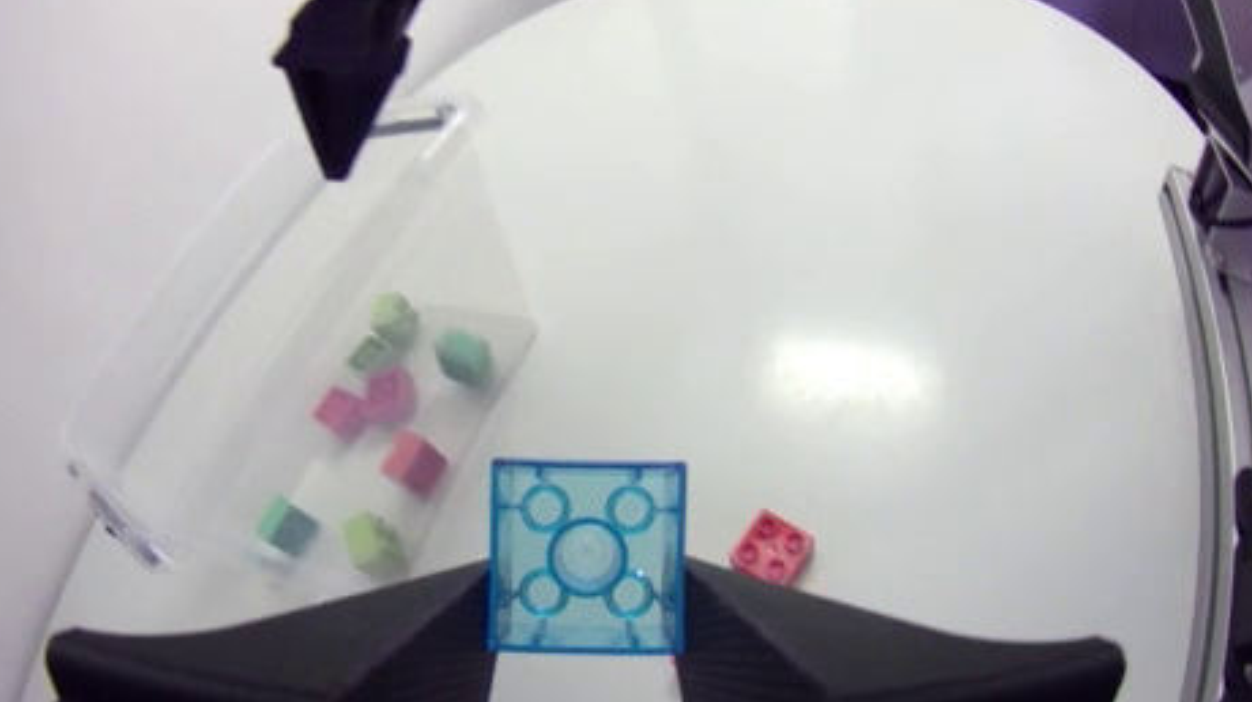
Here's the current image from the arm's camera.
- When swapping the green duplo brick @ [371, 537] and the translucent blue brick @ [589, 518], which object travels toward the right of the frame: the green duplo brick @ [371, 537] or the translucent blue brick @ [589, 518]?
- The green duplo brick
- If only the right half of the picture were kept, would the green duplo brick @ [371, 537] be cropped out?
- Yes
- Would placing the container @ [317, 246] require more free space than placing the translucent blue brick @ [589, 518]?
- Yes
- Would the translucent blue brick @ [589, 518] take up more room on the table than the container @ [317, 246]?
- No
